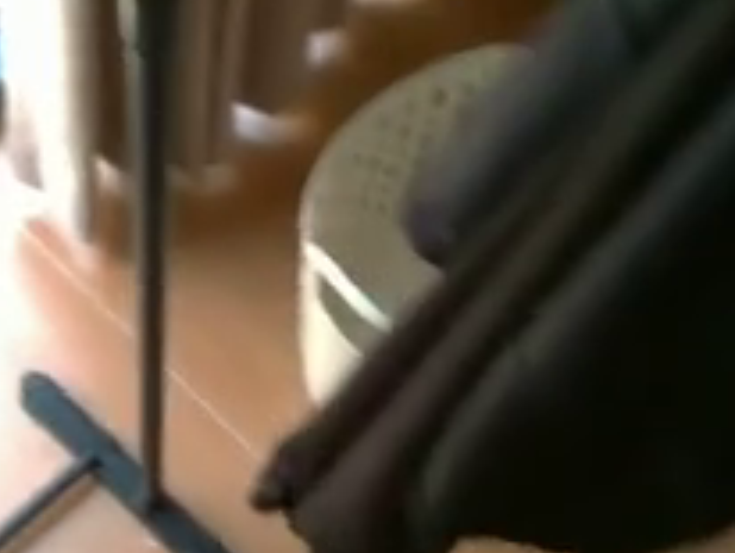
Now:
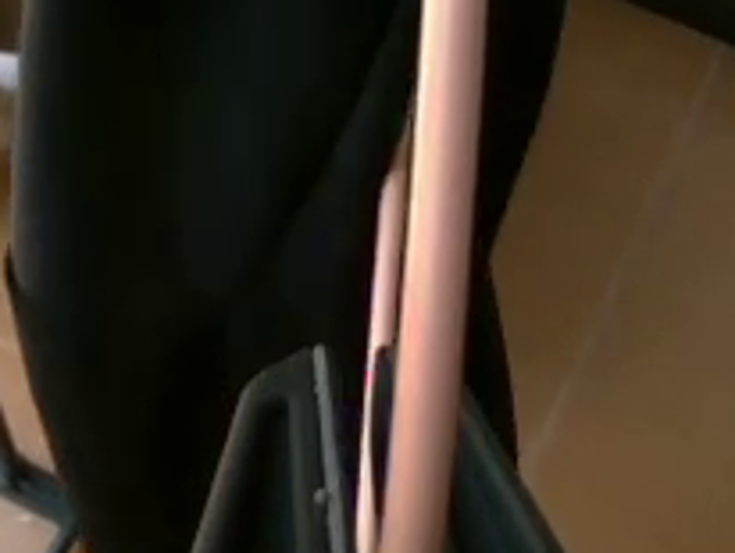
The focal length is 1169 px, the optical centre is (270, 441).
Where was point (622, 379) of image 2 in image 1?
out of view
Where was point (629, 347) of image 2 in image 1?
out of view
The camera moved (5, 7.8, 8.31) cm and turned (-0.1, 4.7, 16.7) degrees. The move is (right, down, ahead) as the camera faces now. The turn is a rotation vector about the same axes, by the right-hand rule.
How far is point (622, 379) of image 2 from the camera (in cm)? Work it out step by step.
Same point in image 1: out of view, so can't triangulate
Estimated depth ≈ 124.6 cm
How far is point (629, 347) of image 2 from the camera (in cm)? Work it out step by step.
Same point in image 1: out of view, so can't triangulate
Estimated depth ≈ 126.3 cm
